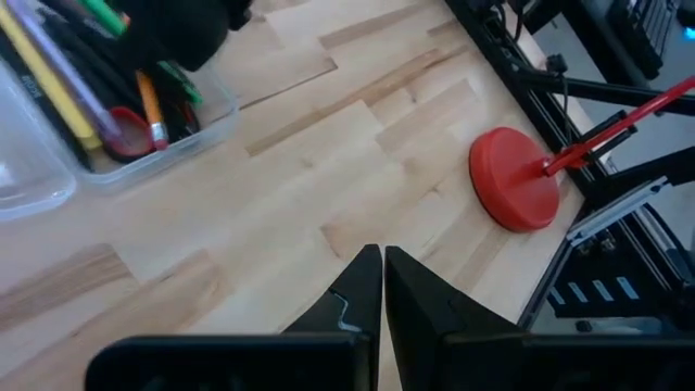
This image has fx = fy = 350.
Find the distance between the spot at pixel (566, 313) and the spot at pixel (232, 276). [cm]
73.6 centimeters

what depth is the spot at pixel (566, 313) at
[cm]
73.7 centimeters

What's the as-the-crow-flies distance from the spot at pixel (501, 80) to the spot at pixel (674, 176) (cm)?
28.1 centimeters

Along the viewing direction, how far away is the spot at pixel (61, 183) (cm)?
24.8 centimeters

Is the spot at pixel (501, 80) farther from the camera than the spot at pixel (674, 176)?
Yes

